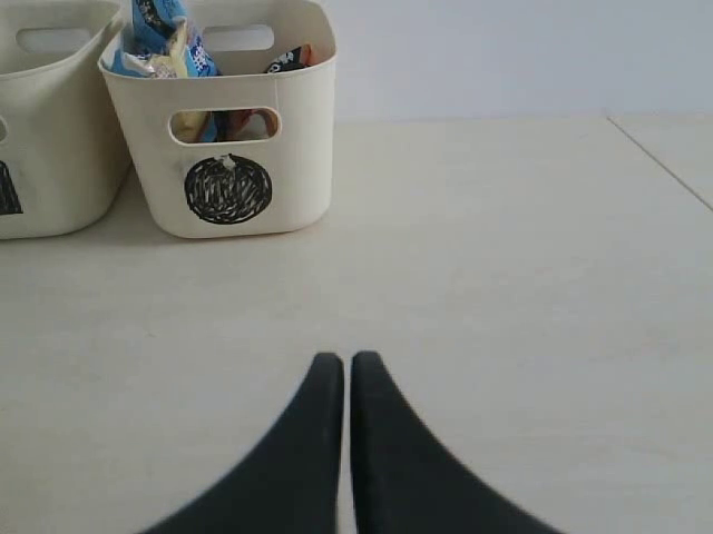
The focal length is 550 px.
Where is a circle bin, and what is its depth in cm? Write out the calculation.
Position in the image: (248, 188)
Edges: (123, 127), (333, 110)
Span in the image = √((333 - 123)² + (127 - 110)²) = 211 px
Real span ≈ 15.6 cm
Distance = focal length × real span / span in the image = 550 × 15.6 / 211 = 40.7 cm
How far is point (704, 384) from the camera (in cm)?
34.0
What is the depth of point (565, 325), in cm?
38.3
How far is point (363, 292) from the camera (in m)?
0.412
